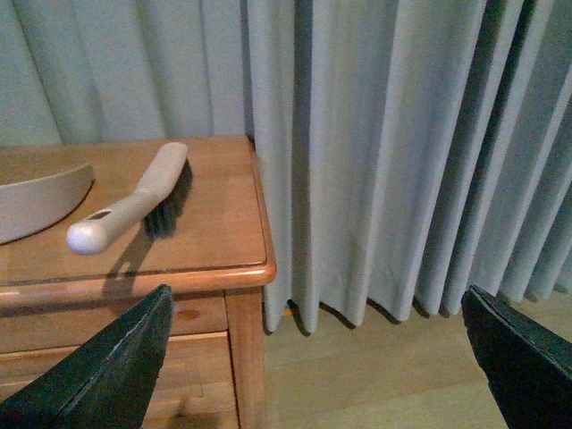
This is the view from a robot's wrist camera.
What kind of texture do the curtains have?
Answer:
Vertical, wavy folds
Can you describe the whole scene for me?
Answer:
A brown wooden cabinet stands on the left, with a long, pale, rounded object with a dark underside on its top and part of another pale, curved object at the left edge. Behind it hang tall grey-blue curtains above a plain greenish-tan floor. Two black gripper fingers reach in from the bottom corners.
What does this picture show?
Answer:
It shows a wooden cabinet with a couple of pale objects on top, in front of long greyish curtains, with black gripper fingers in the foreground.
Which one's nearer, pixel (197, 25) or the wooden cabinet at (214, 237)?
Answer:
The wooden cabinet at (214, 237)
